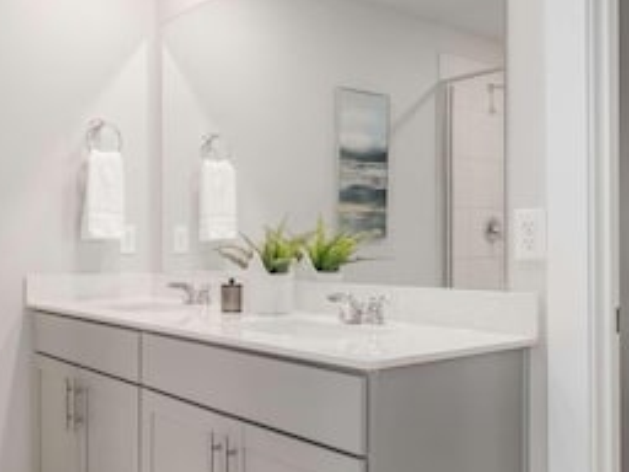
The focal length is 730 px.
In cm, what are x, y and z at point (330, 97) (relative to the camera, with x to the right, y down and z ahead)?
(4, -45, 239)

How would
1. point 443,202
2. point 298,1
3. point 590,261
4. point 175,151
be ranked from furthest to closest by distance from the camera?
point 175,151 > point 298,1 > point 443,202 > point 590,261

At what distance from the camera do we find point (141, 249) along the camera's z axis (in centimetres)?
307

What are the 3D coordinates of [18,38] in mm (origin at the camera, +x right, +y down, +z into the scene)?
(-1149, -764, 2727)

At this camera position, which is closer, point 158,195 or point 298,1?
point 298,1

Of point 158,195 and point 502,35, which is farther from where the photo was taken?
point 158,195

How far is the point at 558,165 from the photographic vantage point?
67.1 inches

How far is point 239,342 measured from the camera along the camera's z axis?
1.66 meters

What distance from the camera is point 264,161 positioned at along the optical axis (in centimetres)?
261

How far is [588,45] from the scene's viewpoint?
5.50 ft

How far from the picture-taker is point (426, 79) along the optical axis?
2107 millimetres

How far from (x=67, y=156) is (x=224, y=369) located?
4.96 feet

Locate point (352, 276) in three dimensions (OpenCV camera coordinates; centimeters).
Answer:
(11, 12, 226)

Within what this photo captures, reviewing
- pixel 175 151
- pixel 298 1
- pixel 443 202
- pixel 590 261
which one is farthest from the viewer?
pixel 175 151

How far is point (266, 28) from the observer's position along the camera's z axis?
8.50 ft

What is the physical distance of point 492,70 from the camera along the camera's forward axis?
1.89m

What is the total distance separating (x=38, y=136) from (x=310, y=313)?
1314 mm

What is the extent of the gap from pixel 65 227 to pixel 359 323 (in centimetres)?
140

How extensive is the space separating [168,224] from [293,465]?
1667mm

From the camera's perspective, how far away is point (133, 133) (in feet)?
10.0

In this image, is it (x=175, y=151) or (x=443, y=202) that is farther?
(x=175, y=151)

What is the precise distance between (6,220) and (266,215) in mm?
1011

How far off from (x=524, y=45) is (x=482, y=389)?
0.81m
